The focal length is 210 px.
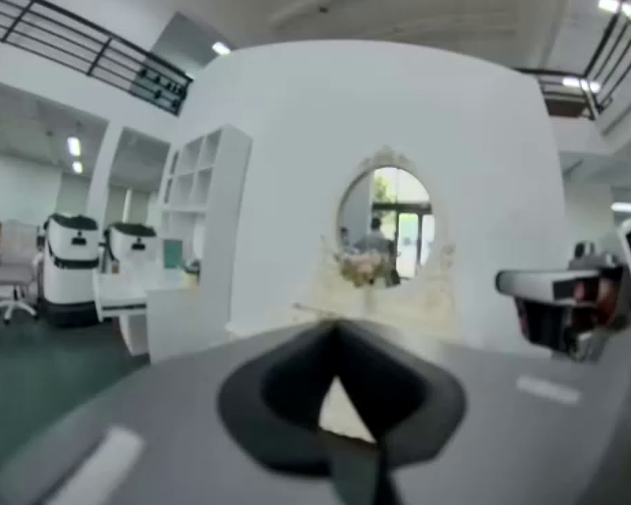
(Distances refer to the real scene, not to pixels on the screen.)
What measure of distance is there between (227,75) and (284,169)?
1754mm

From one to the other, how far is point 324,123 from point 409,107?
493 mm

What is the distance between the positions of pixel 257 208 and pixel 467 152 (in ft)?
4.03

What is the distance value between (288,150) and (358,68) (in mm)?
688

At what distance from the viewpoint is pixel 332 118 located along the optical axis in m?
1.02

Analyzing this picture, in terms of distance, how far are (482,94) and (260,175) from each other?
138.2 centimetres

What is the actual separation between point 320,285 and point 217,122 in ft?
6.13

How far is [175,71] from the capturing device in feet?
7.08

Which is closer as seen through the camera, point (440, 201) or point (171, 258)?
point (440, 201)

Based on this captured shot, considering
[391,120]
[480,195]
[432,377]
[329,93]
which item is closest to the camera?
[432,377]

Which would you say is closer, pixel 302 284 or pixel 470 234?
pixel 470 234

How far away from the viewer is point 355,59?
94.6 cm

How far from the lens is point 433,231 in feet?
2.50

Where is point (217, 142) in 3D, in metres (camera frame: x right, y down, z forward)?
(-0.771, -0.821, 1.375)

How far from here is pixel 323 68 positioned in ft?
3.52

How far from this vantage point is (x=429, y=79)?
72.5cm

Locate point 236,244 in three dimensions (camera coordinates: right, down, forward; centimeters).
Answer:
(-55.6, -4.4, 142.9)

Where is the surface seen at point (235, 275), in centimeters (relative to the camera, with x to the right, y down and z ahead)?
(-56.2, 16.7, 143.2)

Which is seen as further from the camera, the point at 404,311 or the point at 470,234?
the point at 404,311

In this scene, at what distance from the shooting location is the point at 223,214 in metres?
1.34

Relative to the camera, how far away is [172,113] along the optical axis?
231.8 cm

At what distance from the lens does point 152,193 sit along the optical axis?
145.60 inches

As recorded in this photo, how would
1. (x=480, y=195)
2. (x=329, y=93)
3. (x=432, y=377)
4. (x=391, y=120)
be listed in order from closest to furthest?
(x=432, y=377), (x=480, y=195), (x=391, y=120), (x=329, y=93)
